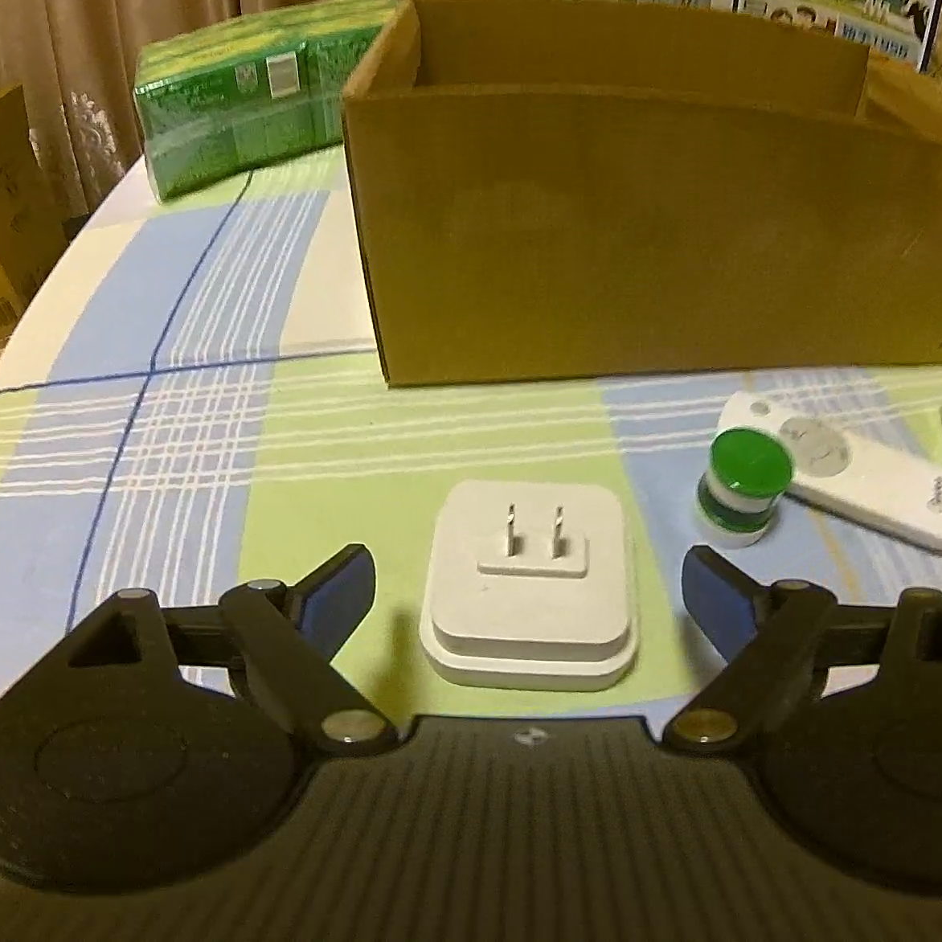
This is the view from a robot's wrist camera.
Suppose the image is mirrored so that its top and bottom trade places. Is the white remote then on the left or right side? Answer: Right.
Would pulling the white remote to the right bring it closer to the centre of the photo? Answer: No.
